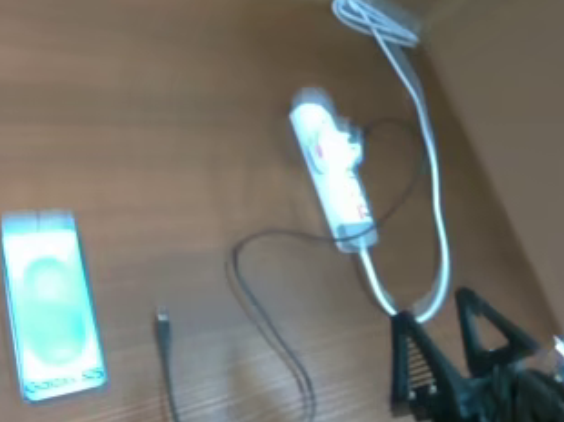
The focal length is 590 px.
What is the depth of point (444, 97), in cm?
104.0
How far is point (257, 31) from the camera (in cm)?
83.1
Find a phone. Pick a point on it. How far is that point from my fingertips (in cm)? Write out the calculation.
Where the fingertips would meet: pixel (223, 392), depth: about 9.5 cm
Phone: pixel (42, 264), depth: about 51.4 cm
Ahead = object depth - fingertip depth = 51.4 - 9.5 = 41.9 cm
Right of the fingertips: about -16.1 cm
Down from the fingertips: about 3.7 cm
Total distance = sqrt(ahead^2 + right^2 + down^2) = sqrt(41.9^2 + (-16.1)^2 + 3.7^2) = 45.0 cm
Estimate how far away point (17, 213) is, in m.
0.53
